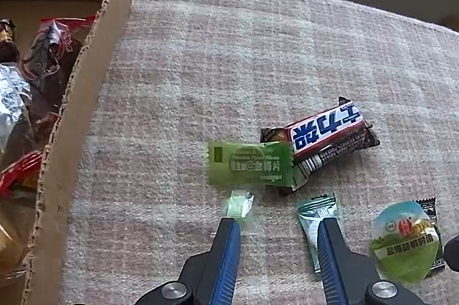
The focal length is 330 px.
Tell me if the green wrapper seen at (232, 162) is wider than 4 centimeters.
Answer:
No.
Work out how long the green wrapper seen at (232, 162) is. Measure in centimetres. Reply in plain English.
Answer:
Taking its longest dimension, the green wrapper seen at (232, 162) measures about 4.7 centimeters.
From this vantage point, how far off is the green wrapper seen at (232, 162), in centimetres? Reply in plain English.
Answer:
In camera coordinates, the green wrapper seen at (232, 162) has a depth of 18.2 centimeters.
